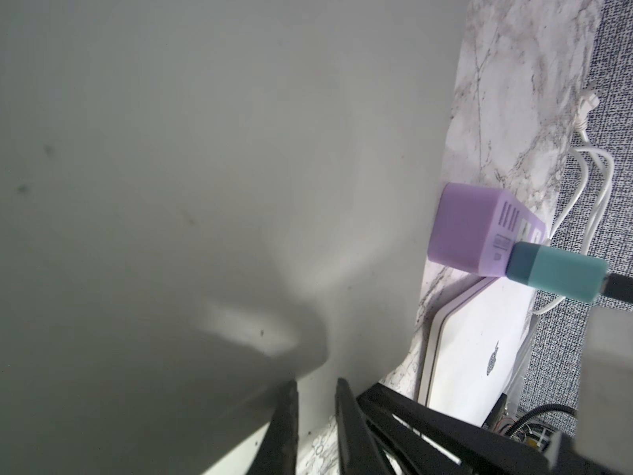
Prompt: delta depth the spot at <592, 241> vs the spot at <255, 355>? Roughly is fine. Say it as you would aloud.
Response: forty centimetres

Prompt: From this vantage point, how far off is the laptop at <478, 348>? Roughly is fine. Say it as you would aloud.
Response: twenty-five centimetres

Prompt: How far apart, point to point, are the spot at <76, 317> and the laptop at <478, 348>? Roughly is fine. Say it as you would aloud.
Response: twenty-nine centimetres

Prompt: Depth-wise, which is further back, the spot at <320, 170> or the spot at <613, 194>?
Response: the spot at <613, 194>

